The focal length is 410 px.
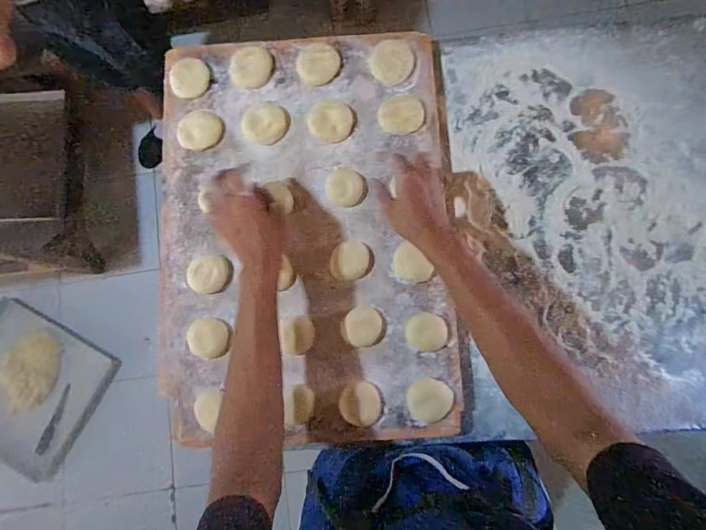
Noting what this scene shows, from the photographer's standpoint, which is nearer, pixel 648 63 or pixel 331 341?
pixel 331 341

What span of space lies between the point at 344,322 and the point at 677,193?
0.537 meters

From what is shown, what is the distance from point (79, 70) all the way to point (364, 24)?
0.974m

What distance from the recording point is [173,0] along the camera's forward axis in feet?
4.614

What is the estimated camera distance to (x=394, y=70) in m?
0.630

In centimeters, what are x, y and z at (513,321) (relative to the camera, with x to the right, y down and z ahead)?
(17.6, 6.2, 44.5)

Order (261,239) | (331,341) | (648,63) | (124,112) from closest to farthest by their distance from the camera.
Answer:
(261,239) → (331,341) → (648,63) → (124,112)

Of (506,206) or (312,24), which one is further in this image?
(312,24)

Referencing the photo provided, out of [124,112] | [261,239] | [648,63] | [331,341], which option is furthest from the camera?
[124,112]

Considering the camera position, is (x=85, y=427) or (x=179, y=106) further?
(x=85, y=427)

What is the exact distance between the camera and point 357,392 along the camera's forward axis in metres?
0.566

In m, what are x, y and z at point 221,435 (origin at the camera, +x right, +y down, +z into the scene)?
(-0.141, 0.184, 0.437)

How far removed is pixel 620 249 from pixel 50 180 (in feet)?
5.111

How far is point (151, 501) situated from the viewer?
1720 millimetres

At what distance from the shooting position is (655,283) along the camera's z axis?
60.3 centimetres

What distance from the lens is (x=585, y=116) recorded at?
640 mm

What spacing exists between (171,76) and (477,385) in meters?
0.665

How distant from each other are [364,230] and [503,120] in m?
0.285

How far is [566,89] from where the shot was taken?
0.645 m

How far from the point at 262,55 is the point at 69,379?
1.523m

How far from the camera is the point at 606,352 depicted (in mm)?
587

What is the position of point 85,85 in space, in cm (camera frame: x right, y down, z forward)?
(-87.5, -58.9, 133.2)

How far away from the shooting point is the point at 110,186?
1.514 metres
